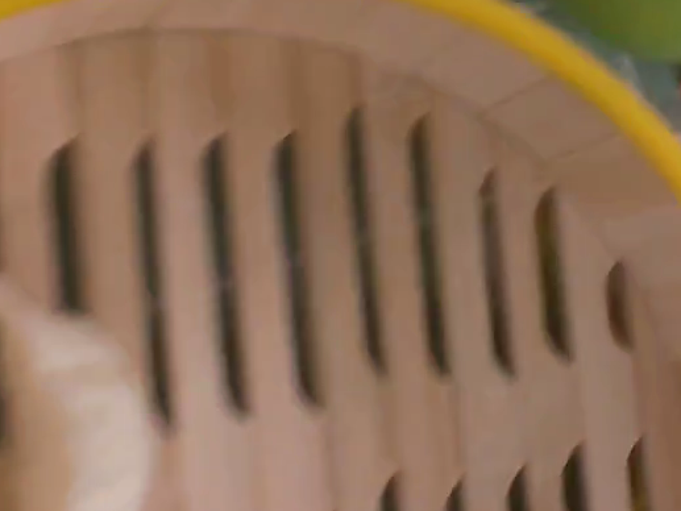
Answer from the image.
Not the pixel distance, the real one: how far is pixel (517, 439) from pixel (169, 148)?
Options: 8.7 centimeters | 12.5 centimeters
8.7 centimeters
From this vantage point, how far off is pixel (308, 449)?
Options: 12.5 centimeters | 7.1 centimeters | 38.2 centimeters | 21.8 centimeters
21.8 centimeters
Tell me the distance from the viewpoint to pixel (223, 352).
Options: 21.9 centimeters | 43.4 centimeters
21.9 centimeters
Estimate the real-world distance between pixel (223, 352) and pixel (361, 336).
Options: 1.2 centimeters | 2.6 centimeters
2.6 centimeters
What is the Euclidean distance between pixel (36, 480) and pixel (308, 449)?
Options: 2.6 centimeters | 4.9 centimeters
4.9 centimeters
